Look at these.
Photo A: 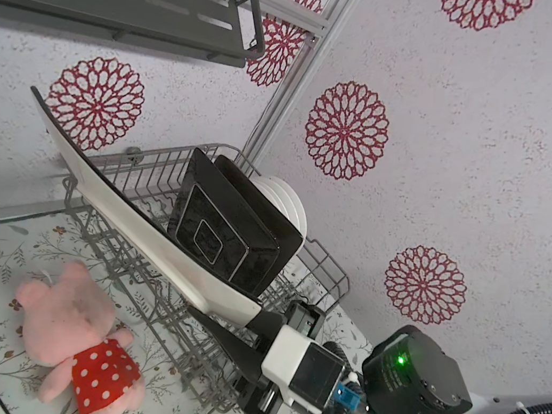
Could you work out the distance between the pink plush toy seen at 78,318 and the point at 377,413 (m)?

The straight-line distance between the pink plush toy seen at 78,318 and the point at 377,413 is 0.354 m.

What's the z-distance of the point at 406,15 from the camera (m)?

The point at 406,15 sits 0.765 m from the camera.

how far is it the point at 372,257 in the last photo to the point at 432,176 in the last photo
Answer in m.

A straight line from the point at 372,257 in the last photo to the point at 432,176 in the last photo would be 0.223 m long.

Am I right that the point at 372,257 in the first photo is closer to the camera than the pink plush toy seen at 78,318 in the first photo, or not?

No.

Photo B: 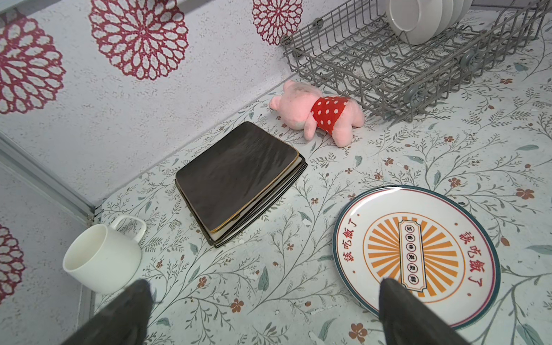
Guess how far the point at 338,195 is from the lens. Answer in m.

The range from the camera to the point at 338,195 is 0.416 m.

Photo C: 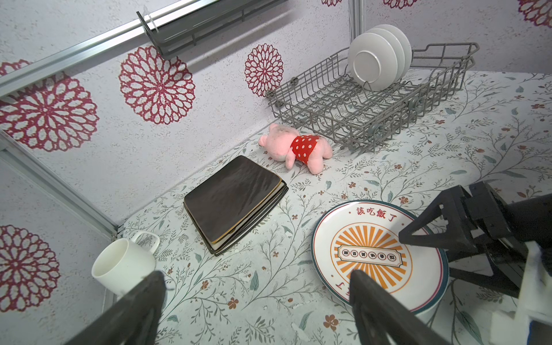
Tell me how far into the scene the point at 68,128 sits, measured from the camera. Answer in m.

Measured from the camera, the point at 68,128 is 0.525 m away.

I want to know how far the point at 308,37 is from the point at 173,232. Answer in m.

Measured in 3D, the distance from the point at 308,37 to the point at 173,232 is 0.822 m.

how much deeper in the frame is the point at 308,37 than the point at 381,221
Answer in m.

Measured from the camera, the point at 308,37 sits behind the point at 381,221 by 0.431 m.

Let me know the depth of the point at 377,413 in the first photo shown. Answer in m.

The range from the camera to the point at 377,413 in the first photo shown is 0.294 m.

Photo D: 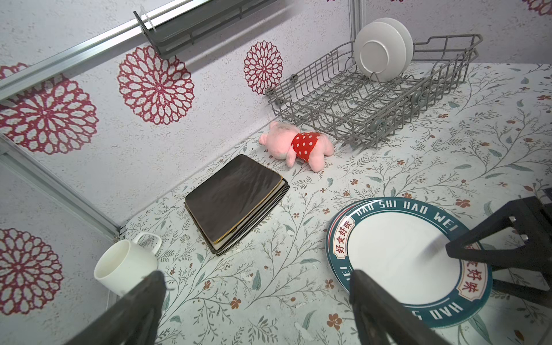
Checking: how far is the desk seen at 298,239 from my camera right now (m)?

Seen from the camera, the desk seen at 298,239 lies at a depth of 0.382 m.

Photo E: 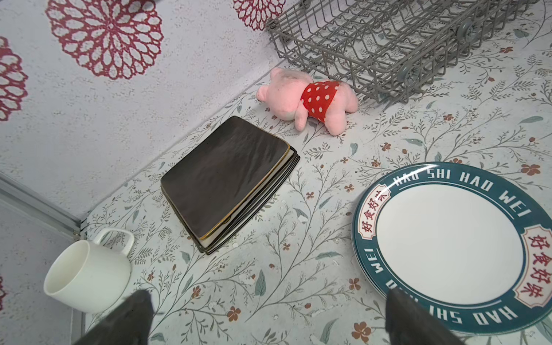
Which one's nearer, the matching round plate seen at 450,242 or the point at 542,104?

Of the matching round plate seen at 450,242 and the point at 542,104, nearest the camera position is the matching round plate seen at 450,242.

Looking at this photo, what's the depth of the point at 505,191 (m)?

From where the picture was taken, the point at 505,191 is about 0.276 m away.

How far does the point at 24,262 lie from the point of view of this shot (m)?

The depth at the point at 24,262 is 0.480 m.

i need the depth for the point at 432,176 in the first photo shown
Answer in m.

The distance from the camera to the point at 432,176 in the first photo shown is 0.778 m.

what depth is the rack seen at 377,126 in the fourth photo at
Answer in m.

The z-distance from the camera to the rack seen at 377,126 in the fourth photo is 0.483 m.

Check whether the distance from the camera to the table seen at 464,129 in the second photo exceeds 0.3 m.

Yes.

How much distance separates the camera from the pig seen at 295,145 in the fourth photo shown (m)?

Relative to the camera, the pig seen at 295,145 in the fourth photo shown sits at a depth of 0.506 m.

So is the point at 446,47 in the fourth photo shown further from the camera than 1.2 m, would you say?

No.

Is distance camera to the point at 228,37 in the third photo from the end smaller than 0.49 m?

No.

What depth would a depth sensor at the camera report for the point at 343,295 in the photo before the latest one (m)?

The distance between the lens and the point at 343,295 in the photo before the latest one is 0.291 m.

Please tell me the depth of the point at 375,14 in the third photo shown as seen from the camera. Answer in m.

Relative to the camera, the point at 375,14 in the third photo shown sits at a depth of 0.763 m.

